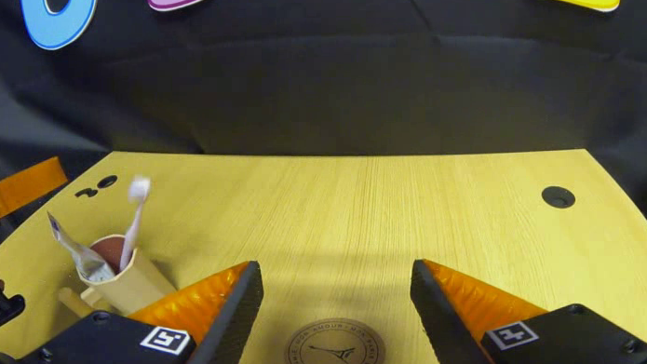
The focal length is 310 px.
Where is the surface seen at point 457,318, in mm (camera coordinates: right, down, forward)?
(49, 60, 94)

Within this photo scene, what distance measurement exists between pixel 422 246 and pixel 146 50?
51.8cm

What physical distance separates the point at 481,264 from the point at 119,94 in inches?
26.57

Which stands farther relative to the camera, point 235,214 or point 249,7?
point 235,214

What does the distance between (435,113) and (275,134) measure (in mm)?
273

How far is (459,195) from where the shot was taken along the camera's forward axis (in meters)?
0.401

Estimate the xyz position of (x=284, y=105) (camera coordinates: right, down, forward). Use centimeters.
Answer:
(-6.2, -13.5, 45.2)

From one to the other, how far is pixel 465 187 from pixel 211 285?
39.1 centimetres

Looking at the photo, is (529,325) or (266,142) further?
(266,142)

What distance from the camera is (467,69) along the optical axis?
0.347 metres

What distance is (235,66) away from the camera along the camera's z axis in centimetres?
39.5

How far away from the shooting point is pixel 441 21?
0.300 m

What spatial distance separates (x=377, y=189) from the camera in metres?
0.450

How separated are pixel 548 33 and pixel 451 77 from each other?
0.558ft

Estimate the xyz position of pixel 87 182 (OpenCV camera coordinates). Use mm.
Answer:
(-581, 31, 575)

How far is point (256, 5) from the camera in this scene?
1.015ft

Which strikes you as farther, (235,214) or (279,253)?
(235,214)

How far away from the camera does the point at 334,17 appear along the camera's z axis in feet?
1.037

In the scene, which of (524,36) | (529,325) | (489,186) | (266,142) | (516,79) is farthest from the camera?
(266,142)

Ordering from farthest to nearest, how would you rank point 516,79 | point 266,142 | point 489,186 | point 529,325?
point 266,142, point 489,186, point 516,79, point 529,325

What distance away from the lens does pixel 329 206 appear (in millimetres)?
435

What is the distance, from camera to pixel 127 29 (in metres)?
0.342

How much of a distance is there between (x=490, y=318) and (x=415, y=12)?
14.22 inches
